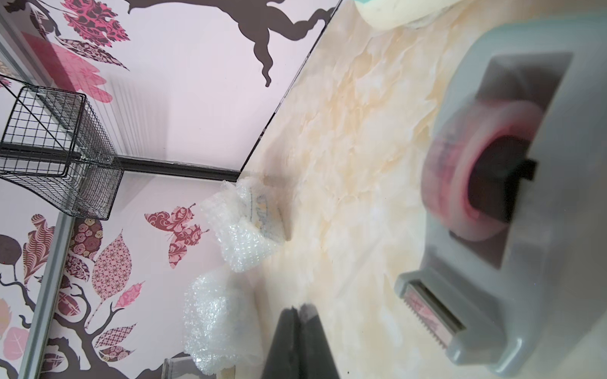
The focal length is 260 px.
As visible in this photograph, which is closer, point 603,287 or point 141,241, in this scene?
point 603,287

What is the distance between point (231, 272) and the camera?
0.499 m

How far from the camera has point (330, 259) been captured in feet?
0.879

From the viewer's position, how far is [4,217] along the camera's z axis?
2.086 feet

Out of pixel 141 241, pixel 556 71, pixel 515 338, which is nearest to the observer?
pixel 556 71

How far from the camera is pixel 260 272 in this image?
1.653 ft

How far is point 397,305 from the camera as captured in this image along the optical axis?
18.1cm

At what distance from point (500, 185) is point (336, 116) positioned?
8.64 inches

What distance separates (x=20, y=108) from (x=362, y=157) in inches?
28.98

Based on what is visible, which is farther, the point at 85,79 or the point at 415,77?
the point at 85,79

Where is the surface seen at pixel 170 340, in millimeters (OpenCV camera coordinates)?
(-374, 393, 729)

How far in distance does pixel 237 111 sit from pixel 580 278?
0.584 meters

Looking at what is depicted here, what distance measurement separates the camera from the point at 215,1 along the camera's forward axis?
1.148 ft

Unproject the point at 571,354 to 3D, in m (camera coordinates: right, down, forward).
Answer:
(0.101, 0.058, 0.100)

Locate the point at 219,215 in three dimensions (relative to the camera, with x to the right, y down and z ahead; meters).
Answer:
(-0.115, 0.032, 0.350)

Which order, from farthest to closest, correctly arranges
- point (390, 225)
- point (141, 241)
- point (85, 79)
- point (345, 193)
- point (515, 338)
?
point (141, 241)
point (85, 79)
point (345, 193)
point (390, 225)
point (515, 338)

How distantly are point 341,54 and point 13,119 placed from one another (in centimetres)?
75.2

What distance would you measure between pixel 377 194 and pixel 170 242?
76.1cm

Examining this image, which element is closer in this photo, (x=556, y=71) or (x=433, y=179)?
(x=556, y=71)

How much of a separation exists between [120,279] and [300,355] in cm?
83.8

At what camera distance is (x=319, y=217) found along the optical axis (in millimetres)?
299

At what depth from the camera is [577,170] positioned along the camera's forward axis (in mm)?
68

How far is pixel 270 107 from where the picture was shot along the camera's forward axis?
1.847 feet
